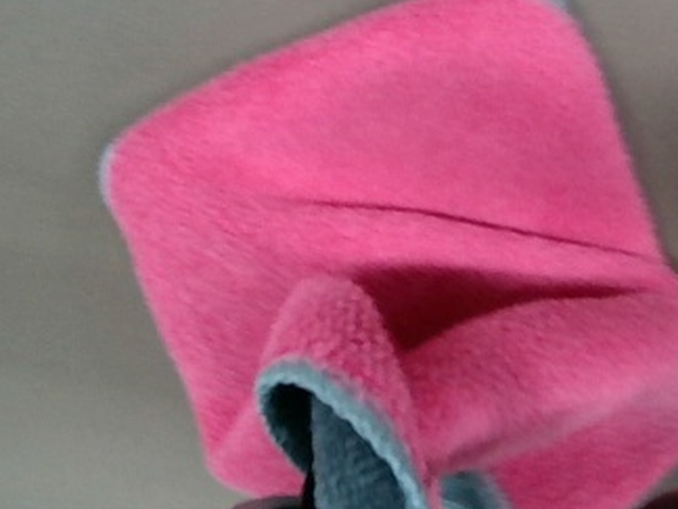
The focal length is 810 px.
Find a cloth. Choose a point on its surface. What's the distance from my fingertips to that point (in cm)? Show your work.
Where the fingertips would meet: at (356, 463), depth: about 16.4 cm
Cloth: at (415, 296), depth: about 20.2 cm
Forward = object depth - fingertip depth = 20.2 - 16.4 = 3.8 cm
Right of the fingertips: about 1.2 cm
Down from the fingertips: about -2.8 cm
Straight-line distance = sqrt(forward^2 + right^2 + down^2) = sqrt(3.8^2 + 1.2^2 + (-2.8)^2) = 4.9 cm
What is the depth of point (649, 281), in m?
0.204
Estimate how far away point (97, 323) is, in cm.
22.2
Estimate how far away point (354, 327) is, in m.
0.148
